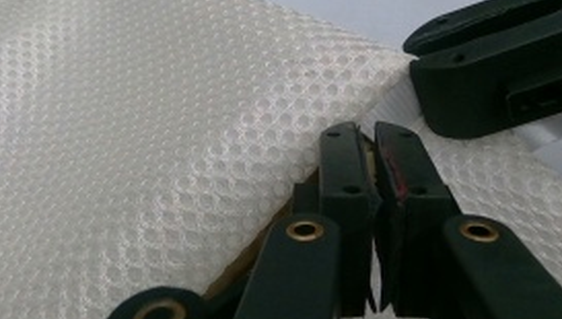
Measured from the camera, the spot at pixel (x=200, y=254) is 4.0 in away.
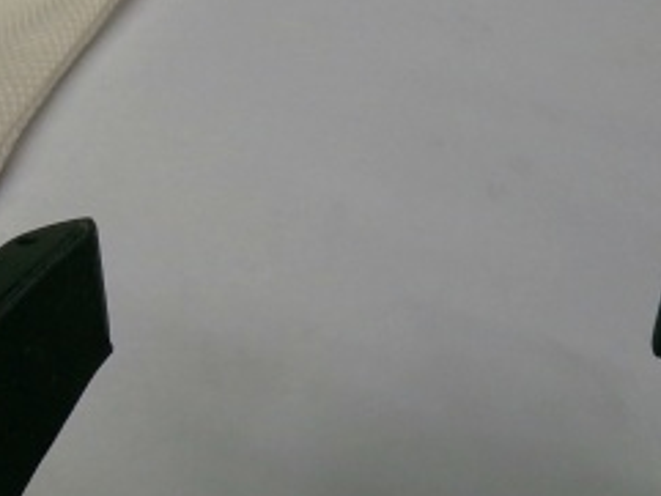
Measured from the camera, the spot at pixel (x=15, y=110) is 8.8 in away.
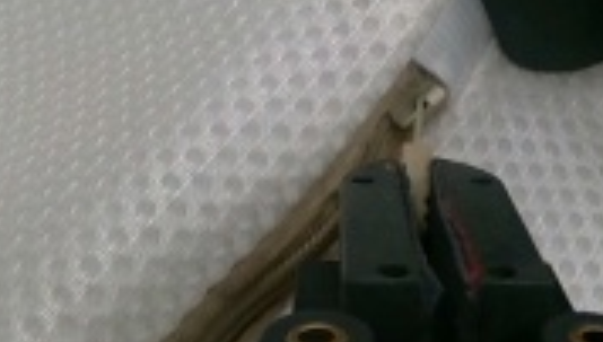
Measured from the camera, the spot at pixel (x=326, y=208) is 4.3 in away.
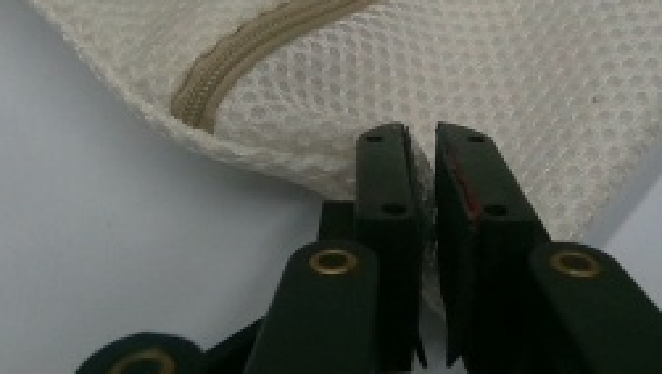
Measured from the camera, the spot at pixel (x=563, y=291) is 2.5 in away.
